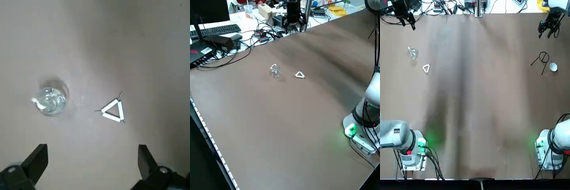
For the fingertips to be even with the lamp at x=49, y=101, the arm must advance 222 millimeters.
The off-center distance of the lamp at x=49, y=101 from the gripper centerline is 123 millimeters left.
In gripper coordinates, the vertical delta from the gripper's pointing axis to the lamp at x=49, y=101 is 12 millimeters up.
